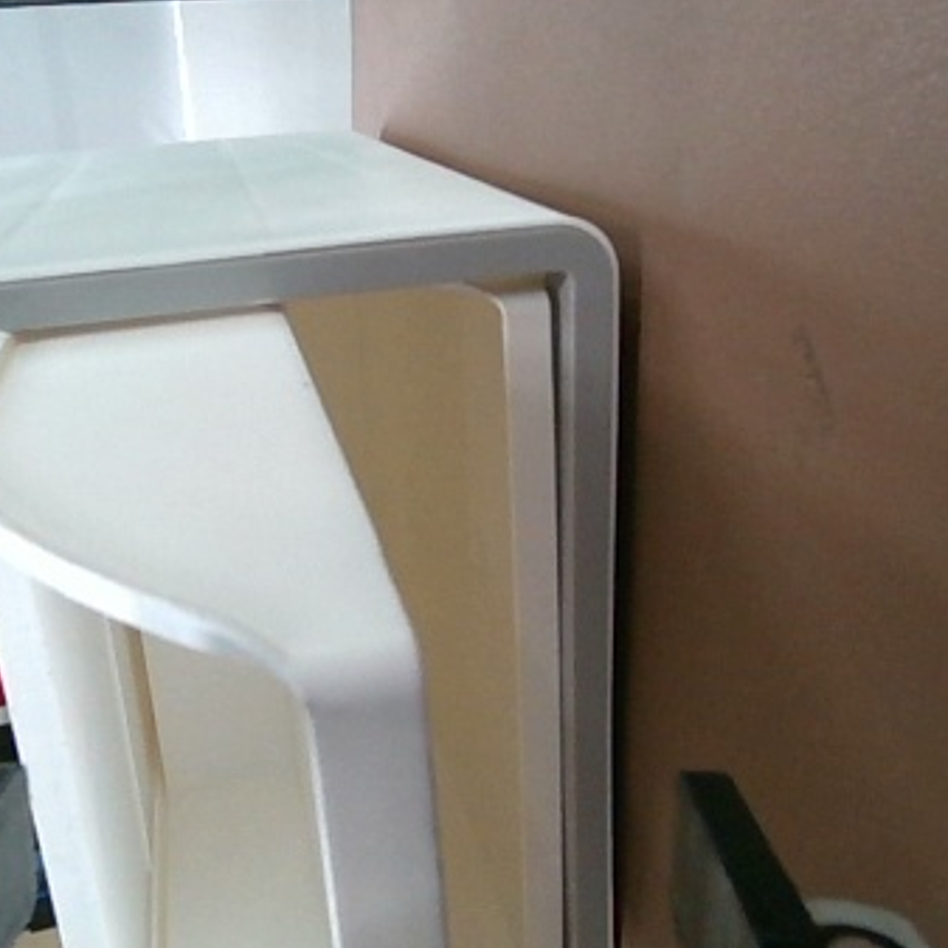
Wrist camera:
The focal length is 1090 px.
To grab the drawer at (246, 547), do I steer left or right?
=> left
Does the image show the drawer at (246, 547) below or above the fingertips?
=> above
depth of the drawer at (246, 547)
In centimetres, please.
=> 14.7
